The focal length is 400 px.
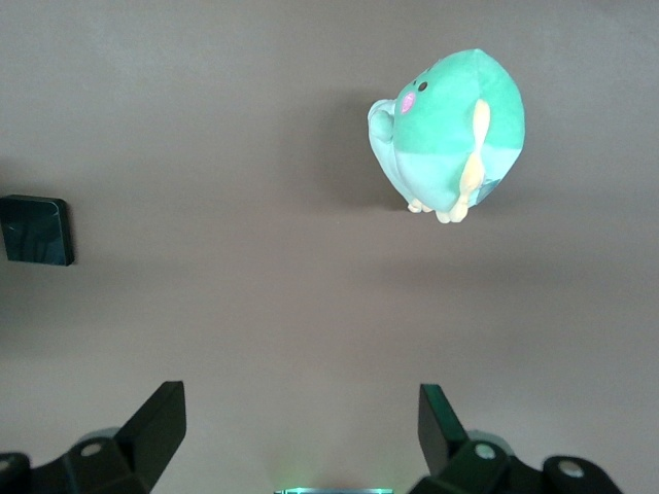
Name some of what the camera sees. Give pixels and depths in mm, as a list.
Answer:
- phone [36,231]: 479 mm

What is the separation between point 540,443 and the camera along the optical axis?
61.8 cm

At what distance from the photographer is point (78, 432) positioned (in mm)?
601

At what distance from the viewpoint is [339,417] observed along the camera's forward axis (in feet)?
1.958

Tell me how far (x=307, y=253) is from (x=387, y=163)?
0.167 meters

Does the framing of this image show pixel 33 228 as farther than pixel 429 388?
Yes

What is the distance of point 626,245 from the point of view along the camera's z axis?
0.511m

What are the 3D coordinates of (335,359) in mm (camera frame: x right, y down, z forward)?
(4, 157, 563)

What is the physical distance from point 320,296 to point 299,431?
23.0 cm

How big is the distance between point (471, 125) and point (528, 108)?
22.3 cm

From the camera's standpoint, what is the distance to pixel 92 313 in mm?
535

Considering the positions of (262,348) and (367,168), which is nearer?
(367,168)

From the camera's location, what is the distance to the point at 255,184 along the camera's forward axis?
48.0 cm

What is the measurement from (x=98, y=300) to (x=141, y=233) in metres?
0.118

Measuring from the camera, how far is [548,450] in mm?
622

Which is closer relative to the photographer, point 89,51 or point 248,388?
point 89,51

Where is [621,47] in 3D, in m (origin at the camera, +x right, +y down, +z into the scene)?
(0.319, -0.221, 0.435)

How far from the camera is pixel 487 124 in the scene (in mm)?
284
